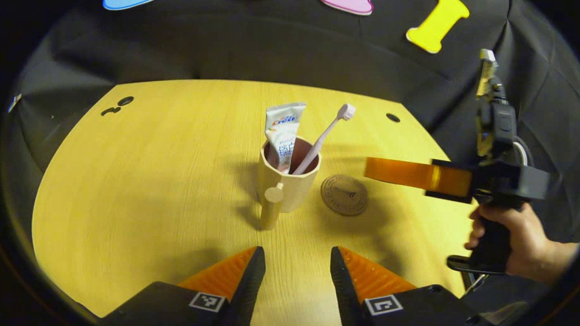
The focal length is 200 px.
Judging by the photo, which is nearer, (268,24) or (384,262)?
(384,262)

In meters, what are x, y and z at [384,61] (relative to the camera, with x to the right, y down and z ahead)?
(0.291, -0.366, 0.506)

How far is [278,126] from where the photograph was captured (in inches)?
8.76

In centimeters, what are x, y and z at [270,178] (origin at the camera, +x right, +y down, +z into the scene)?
(-2.5, 2.2, 25.3)

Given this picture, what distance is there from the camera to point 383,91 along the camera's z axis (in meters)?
0.64

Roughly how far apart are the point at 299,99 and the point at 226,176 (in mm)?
368

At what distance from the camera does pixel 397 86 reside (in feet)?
1.97

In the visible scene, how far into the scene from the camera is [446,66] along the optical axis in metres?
0.48

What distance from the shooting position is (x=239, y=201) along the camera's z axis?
1.021ft

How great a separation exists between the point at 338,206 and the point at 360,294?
264mm

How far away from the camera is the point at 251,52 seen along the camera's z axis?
0.47 m

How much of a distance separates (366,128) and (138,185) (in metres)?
0.58

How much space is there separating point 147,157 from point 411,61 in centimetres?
79.2

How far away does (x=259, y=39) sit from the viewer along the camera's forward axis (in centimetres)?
43.6

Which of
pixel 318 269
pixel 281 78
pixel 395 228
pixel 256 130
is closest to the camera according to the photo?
pixel 318 269

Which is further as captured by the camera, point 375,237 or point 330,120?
point 330,120

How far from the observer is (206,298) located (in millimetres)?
68

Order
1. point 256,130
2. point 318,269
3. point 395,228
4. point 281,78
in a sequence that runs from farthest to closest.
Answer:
point 281,78
point 256,130
point 395,228
point 318,269

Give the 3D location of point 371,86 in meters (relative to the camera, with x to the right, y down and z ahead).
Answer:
(0.284, -0.307, 0.621)

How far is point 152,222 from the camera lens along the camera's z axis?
0.25m

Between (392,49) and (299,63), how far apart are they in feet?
0.98

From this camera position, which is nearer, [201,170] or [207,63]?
[201,170]

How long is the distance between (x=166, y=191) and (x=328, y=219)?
0.28 metres
